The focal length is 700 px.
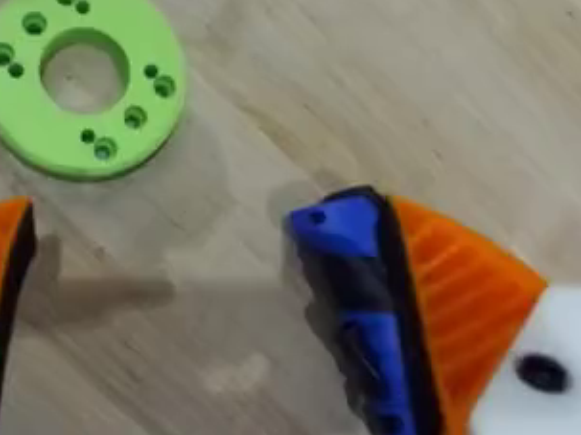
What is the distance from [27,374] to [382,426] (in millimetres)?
156

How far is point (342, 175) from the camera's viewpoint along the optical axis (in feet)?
1.140

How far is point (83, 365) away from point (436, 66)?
0.230 meters

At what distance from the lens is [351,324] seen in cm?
31.7

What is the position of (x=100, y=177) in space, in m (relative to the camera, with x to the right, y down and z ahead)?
(-0.082, -0.017, 0.293)

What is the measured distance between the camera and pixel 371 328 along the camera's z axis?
1.017 ft

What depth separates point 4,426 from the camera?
0.280 metres

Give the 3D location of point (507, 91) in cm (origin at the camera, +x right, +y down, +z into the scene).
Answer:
(11.3, -6.8, 38.7)

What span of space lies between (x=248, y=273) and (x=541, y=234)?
16.1cm

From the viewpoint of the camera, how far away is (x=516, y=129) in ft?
1.270

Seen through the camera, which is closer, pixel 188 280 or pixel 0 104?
pixel 0 104

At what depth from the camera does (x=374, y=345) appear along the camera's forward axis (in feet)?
1.018

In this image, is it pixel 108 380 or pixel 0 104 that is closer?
pixel 0 104

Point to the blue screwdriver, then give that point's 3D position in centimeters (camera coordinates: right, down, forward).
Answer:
[367,320], at (3.2, 4.4, 31.0)

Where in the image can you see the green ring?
(83, 75)

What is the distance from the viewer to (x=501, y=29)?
1.280 feet

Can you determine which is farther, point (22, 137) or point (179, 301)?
point (179, 301)

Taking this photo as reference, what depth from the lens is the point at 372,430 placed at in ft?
1.099

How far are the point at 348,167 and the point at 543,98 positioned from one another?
4.84 inches
